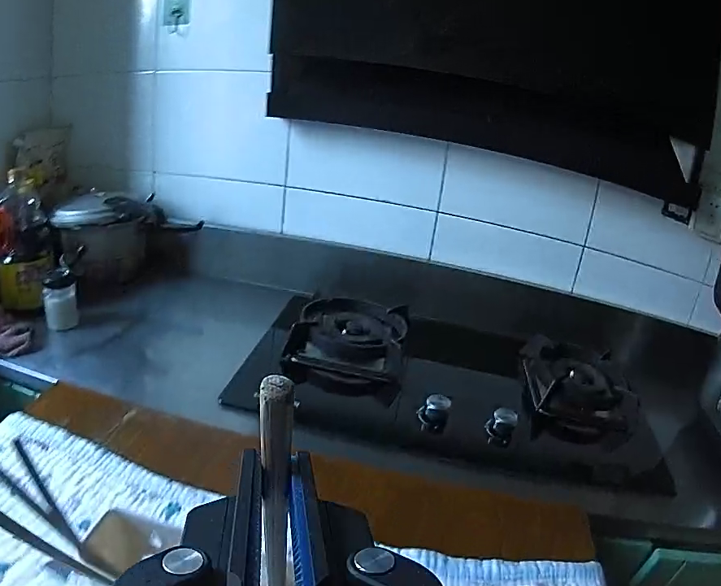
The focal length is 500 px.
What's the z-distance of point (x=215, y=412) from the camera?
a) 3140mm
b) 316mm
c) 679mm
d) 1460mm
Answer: c)
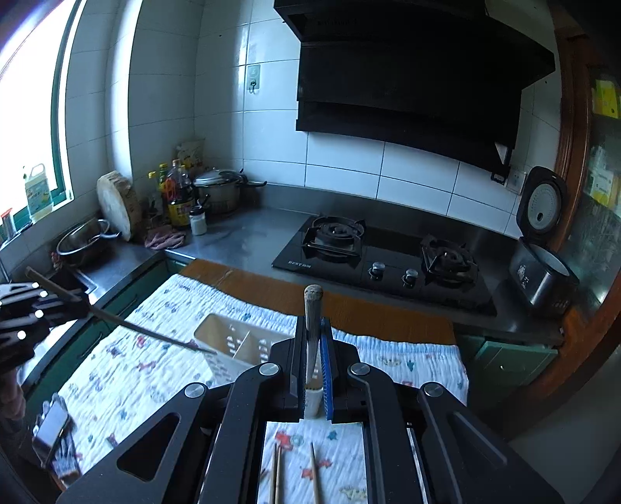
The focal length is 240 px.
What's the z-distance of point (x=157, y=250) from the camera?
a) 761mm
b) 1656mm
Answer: a)
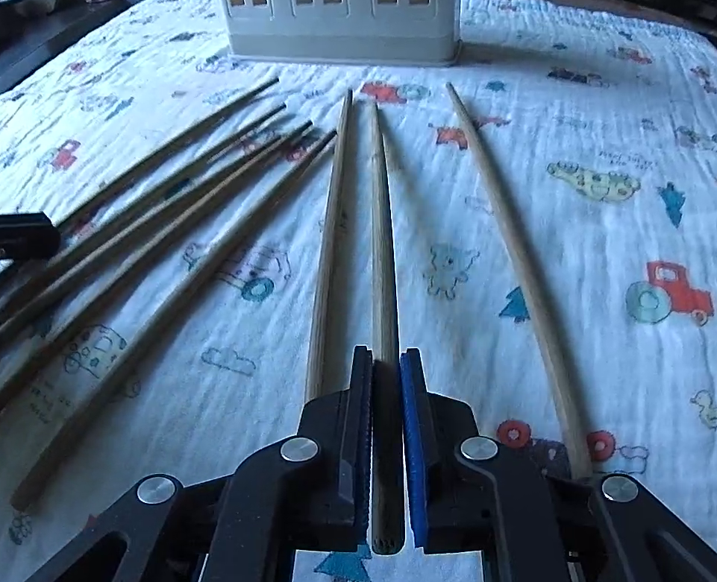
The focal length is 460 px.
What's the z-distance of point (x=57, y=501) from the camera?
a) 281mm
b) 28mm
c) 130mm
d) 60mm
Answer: c)
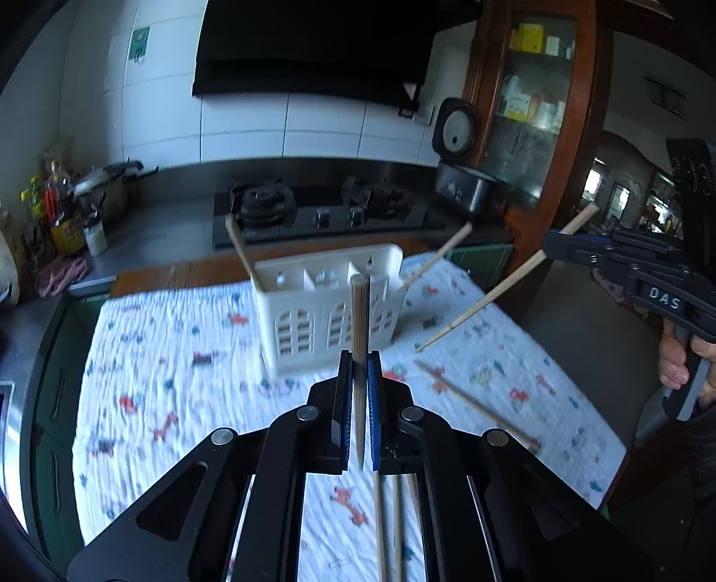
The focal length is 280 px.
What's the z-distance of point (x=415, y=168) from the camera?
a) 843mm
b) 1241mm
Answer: b)
